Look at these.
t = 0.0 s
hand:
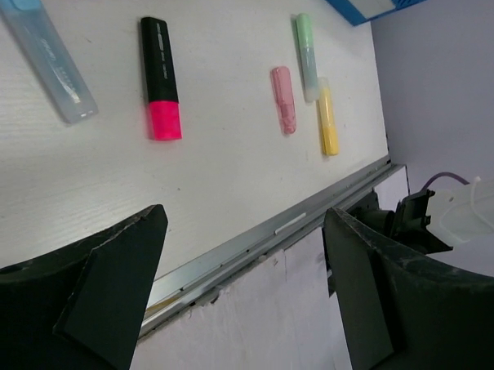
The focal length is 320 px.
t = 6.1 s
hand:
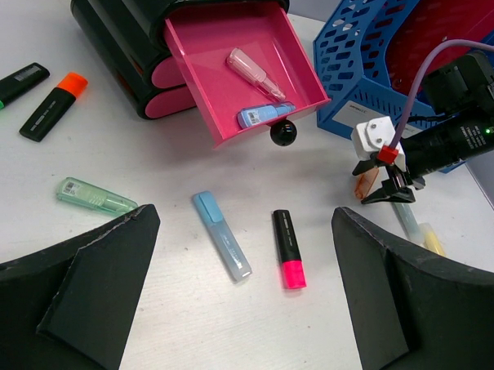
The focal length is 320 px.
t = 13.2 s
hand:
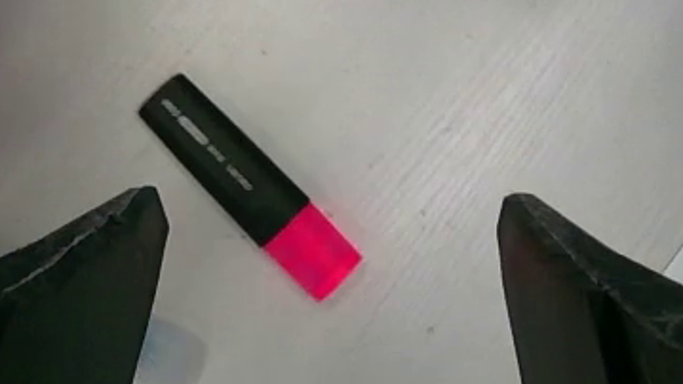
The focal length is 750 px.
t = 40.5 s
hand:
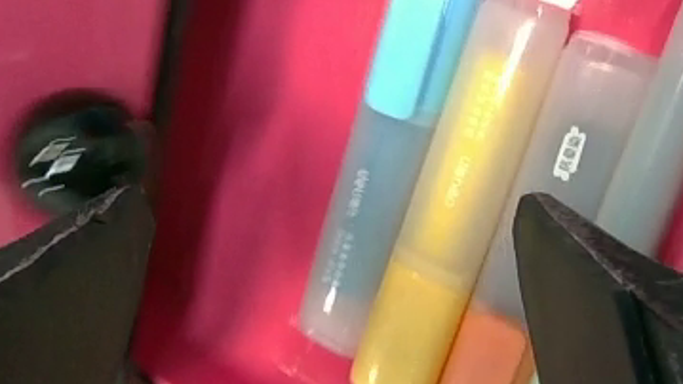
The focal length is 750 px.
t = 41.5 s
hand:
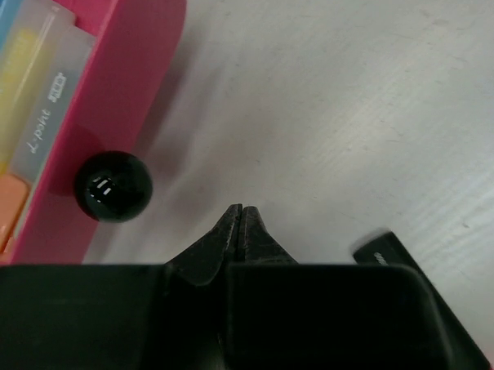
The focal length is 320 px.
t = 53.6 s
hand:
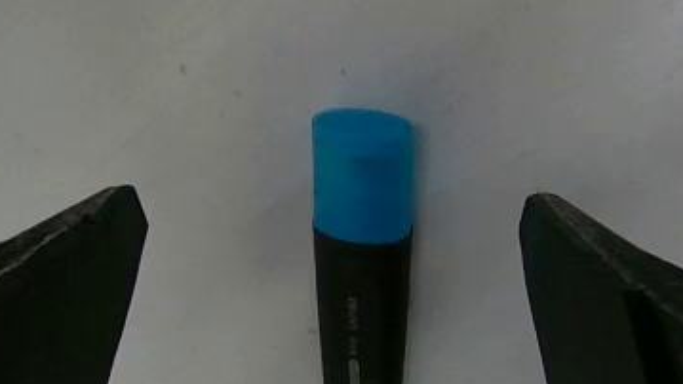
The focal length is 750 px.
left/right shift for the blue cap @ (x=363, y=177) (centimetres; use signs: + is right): 0.8
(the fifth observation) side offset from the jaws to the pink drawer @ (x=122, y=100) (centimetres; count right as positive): -4.9
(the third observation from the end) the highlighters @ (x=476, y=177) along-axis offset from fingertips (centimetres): 2.5
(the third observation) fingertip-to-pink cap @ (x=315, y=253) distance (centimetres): 14.8
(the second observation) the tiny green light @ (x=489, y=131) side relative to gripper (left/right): right
